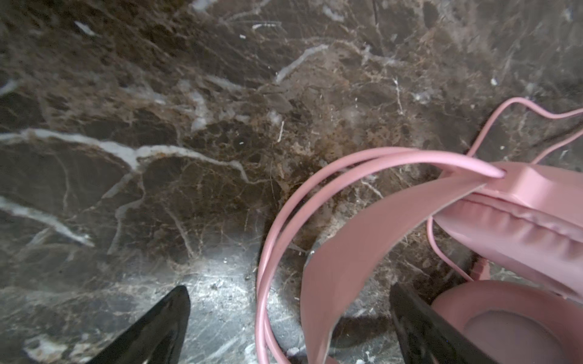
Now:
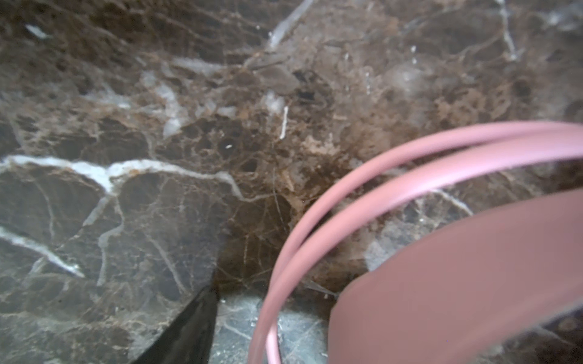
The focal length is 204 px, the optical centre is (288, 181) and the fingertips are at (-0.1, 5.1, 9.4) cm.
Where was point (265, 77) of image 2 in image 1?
[271, 99]
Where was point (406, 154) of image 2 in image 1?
[350, 160]
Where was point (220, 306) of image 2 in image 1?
[222, 266]
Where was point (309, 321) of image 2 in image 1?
[287, 273]
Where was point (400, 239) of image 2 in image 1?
[346, 213]
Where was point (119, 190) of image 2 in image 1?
[145, 168]
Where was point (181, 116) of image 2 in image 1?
[208, 116]
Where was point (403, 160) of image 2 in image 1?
[349, 163]
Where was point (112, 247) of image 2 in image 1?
[129, 218]
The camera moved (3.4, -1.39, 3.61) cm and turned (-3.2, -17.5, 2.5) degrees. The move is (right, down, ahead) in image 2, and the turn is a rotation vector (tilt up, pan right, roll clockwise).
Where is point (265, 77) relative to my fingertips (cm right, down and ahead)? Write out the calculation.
Same point in image 1: (271, 99)
Lens distortion: small
Corrected for the turn = (271, 99) rotated by (3.2, 17.5, -2.5) degrees = (330, 83)
Shift in x = 330 - 265 = 65 px
Pixels from centre = 330 - 288 = 42 px
Depth = (focal length × move right - pixels from centre × move ahead) / shift = (204 × 3.4 - 42 × 3.61) / 65 = (693.6 - 151.62) / 65 = 541.98 / 65 = 8.3 cm
Right of the camera ≈ -1.0 cm
Down from the camera ≈ -4.0 cm
From the fingertips = (right, down, depth) - fingertips = (-1.0, -4.0, 8.3) - (-0.1, 5.1, 9.4) = (-0.9, -9.1, -1.1) cm
Between the fingers? no
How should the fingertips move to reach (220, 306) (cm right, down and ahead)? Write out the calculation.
Same point in image 1: (222, 266)
Lens distortion: small
Corrected for the turn = (222, 266) rotated by (3.2, 17.5, -2.5) degrees = (290, 251)
Shift in x = 290 - 220 = 70 px
Pixels from centre = 290 - 288 = 2 px
Depth = (focal length × move right - pixels from centre × move ahead) / shift = (204 × 3.4 - 2 × 3.61) / 70 = (693.6 - 7.22) / 70 = 686.38 / 70 = 9.8 cm
Right of the camera ≈ -3.3 cm
Down from the camera ≈ 5.6 cm
From the fingertips = (right, down, depth) - fingertips = (-3.3, 5.6, 9.8) - (-0.1, 5.1, 9.4) = (-3.2, 0.5, 0.4) cm
Between the fingers? maybe
